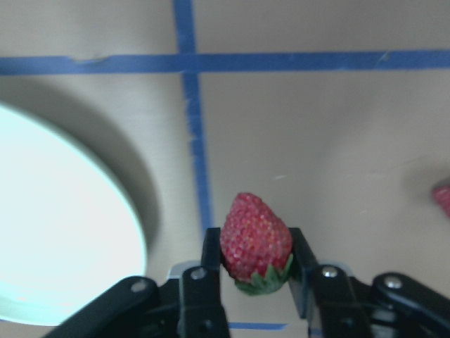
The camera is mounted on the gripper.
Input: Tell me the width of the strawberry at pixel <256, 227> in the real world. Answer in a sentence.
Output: For the strawberry at pixel <256, 227>, the width is 0.029 meters.
